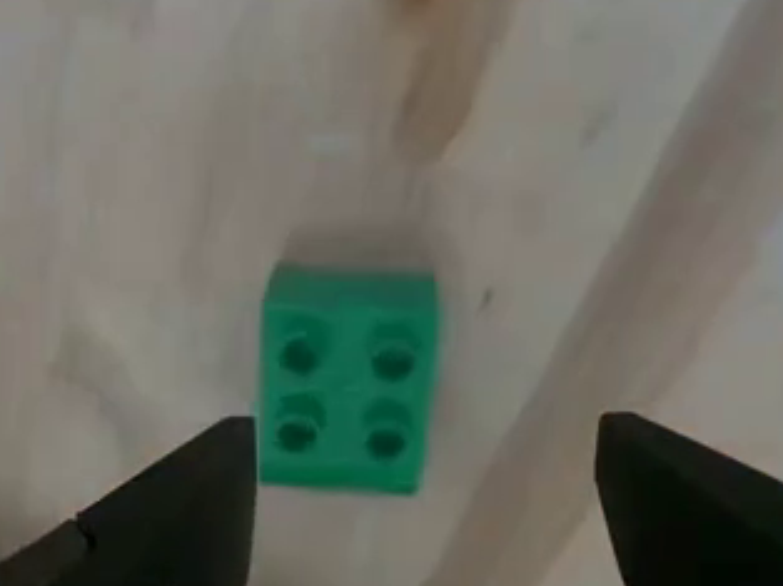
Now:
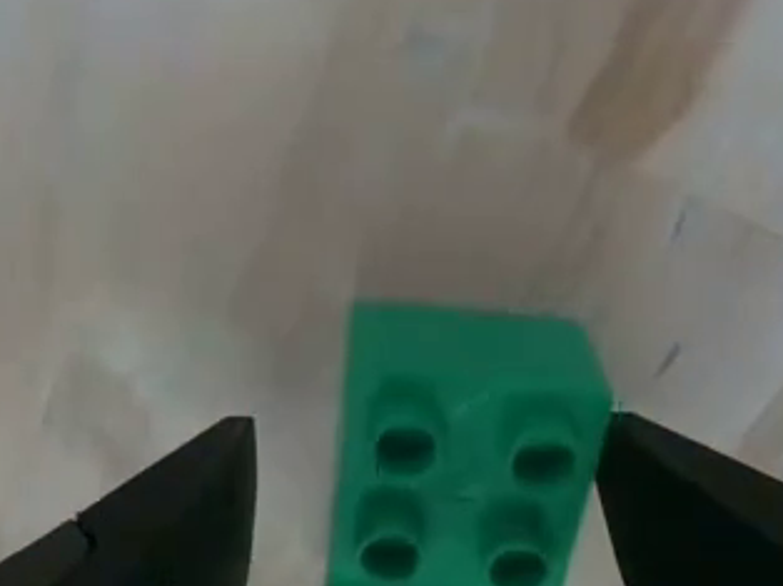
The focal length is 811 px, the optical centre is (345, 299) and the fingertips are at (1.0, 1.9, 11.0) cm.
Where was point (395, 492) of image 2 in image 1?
[301, 394]
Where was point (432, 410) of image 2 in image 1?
[320, 335]
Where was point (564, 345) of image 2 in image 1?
[411, 289]
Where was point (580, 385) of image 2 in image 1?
[421, 315]
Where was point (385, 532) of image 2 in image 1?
[292, 417]
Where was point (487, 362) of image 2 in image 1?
[358, 302]
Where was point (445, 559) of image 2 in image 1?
[336, 437]
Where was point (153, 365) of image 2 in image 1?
[124, 330]
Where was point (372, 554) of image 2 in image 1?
[284, 433]
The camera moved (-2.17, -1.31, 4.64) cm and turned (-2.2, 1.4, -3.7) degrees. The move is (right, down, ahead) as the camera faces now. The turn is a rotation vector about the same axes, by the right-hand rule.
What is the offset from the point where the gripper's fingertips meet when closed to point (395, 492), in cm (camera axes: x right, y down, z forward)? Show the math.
In image 1: (301, 394)
Lens distortion: small
Corrected for the turn = (301, 394) rotated by (2.2, -1.4, 3.7) degrees = (276, 359)
Parallax in y = 359 - 492 = -133 px
Pixels from centre = 359 - 299 = 60 px
Depth = (focal length * move down - pixels from centre * move ahead) / parallax = (811 * (-1.31) - 60 * 4.64) / (-133) = (-1062.41 - 278.4) / (-133) = -1340.81 / (-133) = 10.1 cm
Right of the camera = (x - centre x) * depth / focal length = (395 - 345) * 10.1 / 811 = 0.6 cm
Down from the camera = (y - centre y) * depth / focal length = (492 - 299) * 10.1 / 811 = 2.4 cm
Offset = (right, down, depth) - fingertips = (0.6, 2.4, 10.1) - (1.0, 1.9, 11.0) = (-0.4, 0.5, -0.9) cm
Would the fingertips close on that exact spot? yes
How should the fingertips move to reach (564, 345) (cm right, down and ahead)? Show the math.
In image 1: (411, 289)
Lens distortion: small
Corrected for the turn = (411, 289) rotated by (2.2, -1.4, 3.7) degrees = (393, 262)
Parallax in x = 393 - 564 = -171 px
Pixels from centre = 393 - 345 = 48 px
Depth = (focal length * move right - pixels from centre * move ahead) / parallax = (811 * (-2.17) - 48 * 4.64) / (-171) = (-1759.87 - 222.72) / (-171) = -1982.59 / (-171) = 11.6 cm
Right of the camera = (x - centre x) * depth / focal length = (564 - 345) * 11.6 / 811 = 3.1 cm
Down from the camera = (y - centre y) * depth / focal length = (345 - 299) * 11.6 / 811 = 0.7 cm
Offset = (right, down, depth) - fingertips = (3.1, 0.7, 11.6) - (1.0, 1.9, 11.0) = (2.1, -1.2, 0.6) cm
Would the fingertips close on that exact spot? maybe
